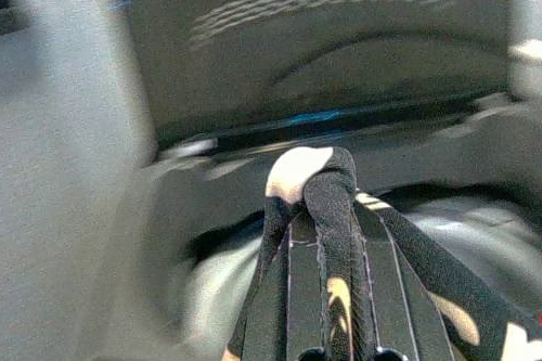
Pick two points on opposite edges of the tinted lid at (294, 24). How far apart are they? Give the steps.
Physical size ≈ 38.8 cm
Opposite edges: (130, 24), (506, 24)
Size in the image = 506 − 130 = 376 px
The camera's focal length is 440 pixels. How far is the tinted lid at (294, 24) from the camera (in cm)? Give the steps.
Distance = focal length × physical size ÷ size in the image = 440 × 38.8 ÷ 376 = 45.4 cm
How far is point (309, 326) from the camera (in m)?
0.068
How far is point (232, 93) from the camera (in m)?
0.475
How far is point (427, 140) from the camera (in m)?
0.468
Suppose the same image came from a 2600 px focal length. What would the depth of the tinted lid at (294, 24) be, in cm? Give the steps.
Distance = focal length × physical size ÷ size in the image = 2600 × 38.8 ÷ 376 = 268.3 cm
